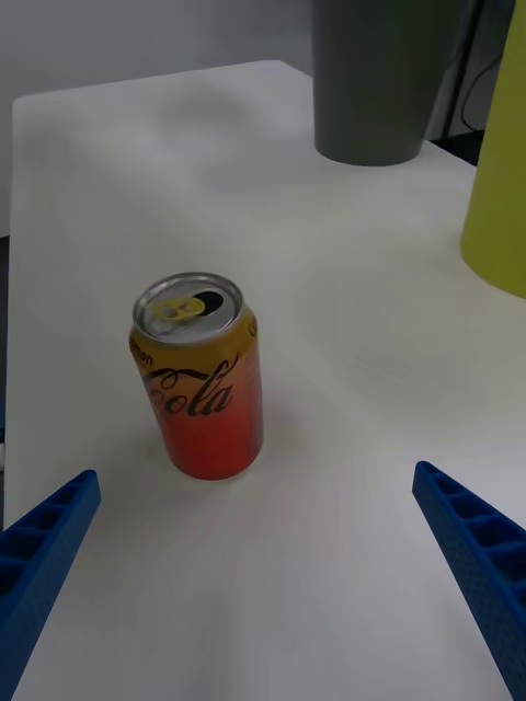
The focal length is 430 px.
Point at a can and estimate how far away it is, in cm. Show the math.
Pixel: (199, 378)
Edge pixels: (148, 396), (259, 355)
Span in pixels = sqrt((259 - 148)**2 + (396 - 355)**2) = 118 px
Physical span ~ 6.0 cm
Depth = focal length * physical span / span in pixels = 430 * 6.0 / 118 = 21.9 cm
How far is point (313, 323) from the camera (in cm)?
37.8
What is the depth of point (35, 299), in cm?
41.2
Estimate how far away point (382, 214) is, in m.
0.509
